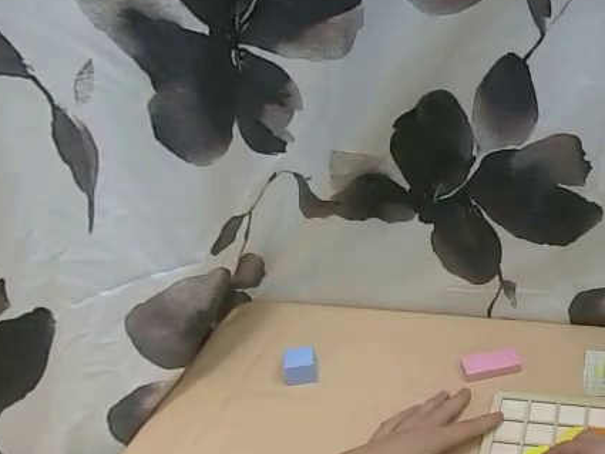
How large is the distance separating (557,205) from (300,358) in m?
0.320

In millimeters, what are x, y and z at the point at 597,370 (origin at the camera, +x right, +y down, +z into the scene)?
(298, 164, 639)

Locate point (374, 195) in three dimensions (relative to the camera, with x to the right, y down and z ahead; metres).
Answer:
(0.073, -0.038, 0.722)

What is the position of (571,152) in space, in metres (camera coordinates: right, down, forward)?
(0.240, -0.081, 0.587)

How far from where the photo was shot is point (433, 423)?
601mm

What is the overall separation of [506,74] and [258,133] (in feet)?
0.790

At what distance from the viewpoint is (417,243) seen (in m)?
0.725

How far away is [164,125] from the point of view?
61.6 centimetres

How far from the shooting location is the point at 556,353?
2.207 ft

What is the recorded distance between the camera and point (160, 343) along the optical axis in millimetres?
695

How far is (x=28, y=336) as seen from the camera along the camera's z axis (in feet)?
2.016

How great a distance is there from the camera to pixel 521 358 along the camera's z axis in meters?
0.676

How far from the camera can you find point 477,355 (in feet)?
2.276

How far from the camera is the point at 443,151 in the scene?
0.658 meters
